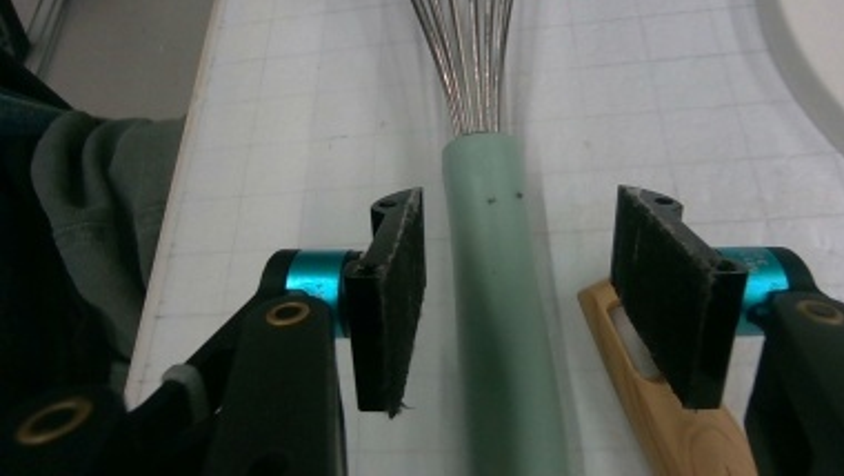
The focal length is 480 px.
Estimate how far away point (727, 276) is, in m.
0.067
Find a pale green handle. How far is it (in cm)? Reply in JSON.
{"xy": [518, 445], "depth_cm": 10.4}
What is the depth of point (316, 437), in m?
0.047
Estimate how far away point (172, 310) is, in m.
0.154
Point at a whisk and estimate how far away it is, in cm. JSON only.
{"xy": [505, 305], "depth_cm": 11.3}
